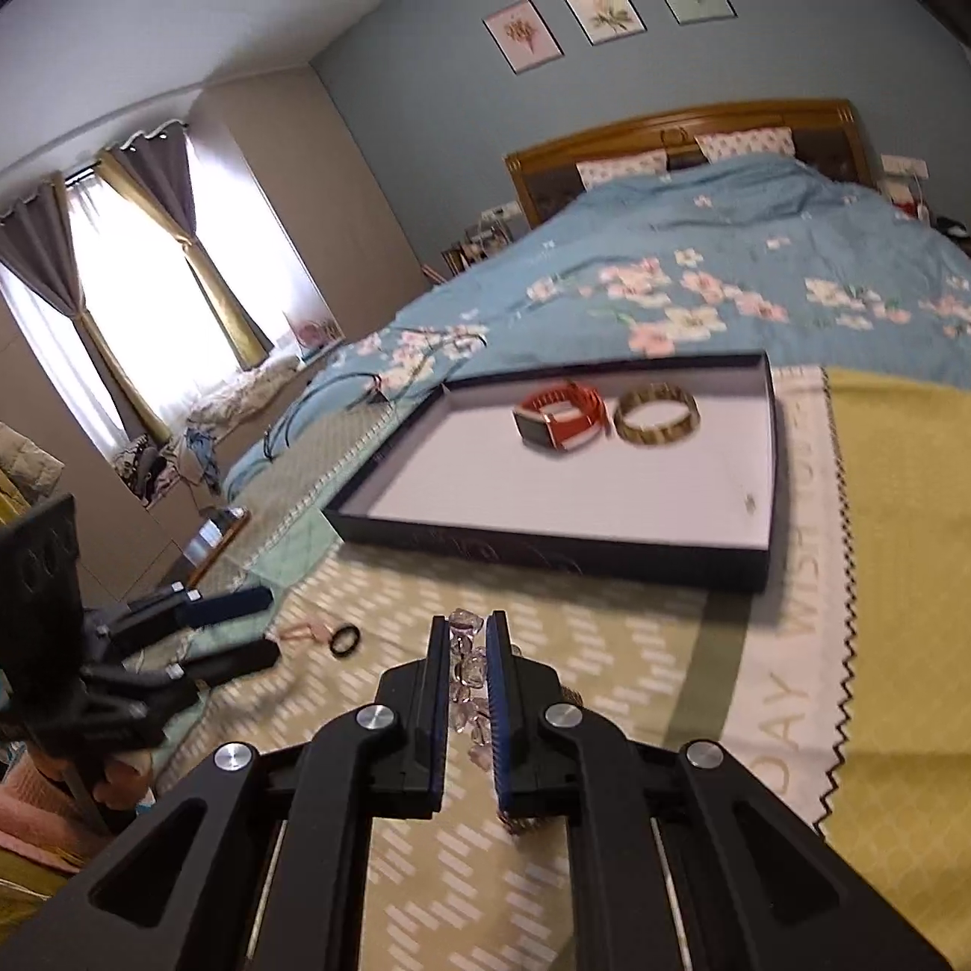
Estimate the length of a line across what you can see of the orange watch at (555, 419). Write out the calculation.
True size: about 6.7 cm
Edges: (519, 433), (604, 402)
Apparent size = sqrt((604 - 519)^2 + (433 - 402)^2) = 90 px
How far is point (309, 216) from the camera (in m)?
2.10
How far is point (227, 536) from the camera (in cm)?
44.7
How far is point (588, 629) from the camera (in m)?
0.21
